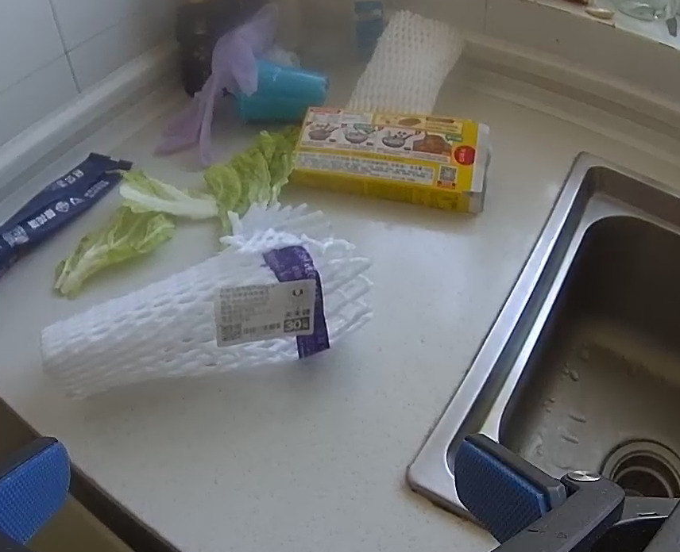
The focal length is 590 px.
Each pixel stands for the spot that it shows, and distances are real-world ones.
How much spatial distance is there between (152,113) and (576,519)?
0.490 m

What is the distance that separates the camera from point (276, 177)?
1.399ft

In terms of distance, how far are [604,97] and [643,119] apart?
0.121 ft

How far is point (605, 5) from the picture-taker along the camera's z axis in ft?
1.411

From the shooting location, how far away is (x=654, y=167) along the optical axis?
421 mm

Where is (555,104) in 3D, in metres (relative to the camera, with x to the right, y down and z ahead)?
(0.188, -0.148, 0.473)

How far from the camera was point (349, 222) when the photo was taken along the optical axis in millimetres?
418

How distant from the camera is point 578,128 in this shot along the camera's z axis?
458 mm

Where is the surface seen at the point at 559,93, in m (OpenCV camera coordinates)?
(0.192, -0.158, 0.470)

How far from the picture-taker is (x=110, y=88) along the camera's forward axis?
446 millimetres

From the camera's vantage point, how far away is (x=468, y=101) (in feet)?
1.606

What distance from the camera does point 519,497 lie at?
9.6 centimetres

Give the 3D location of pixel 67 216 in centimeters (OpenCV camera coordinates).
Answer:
(-20.1, -4.7, 40.7)

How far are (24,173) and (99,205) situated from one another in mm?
66

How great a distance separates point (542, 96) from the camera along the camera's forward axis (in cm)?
47.9
